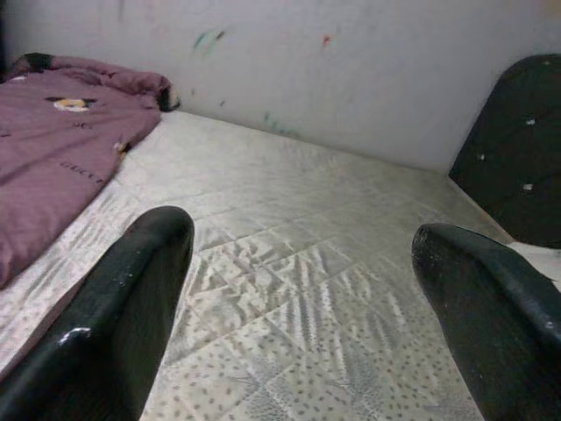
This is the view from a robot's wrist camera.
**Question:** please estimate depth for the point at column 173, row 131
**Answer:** Around 1222 mm.

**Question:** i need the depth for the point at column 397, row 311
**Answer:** Around 713 mm.

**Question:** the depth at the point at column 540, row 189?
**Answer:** Around 1121 mm.

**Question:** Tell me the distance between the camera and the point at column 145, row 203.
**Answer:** Around 808 mm.

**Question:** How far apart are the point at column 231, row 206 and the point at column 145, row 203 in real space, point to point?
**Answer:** Around 203 mm.

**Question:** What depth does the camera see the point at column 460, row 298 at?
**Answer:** Around 80 mm.

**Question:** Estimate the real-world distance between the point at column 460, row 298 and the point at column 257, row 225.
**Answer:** Around 774 mm.

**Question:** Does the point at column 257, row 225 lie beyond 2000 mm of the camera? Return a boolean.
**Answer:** False

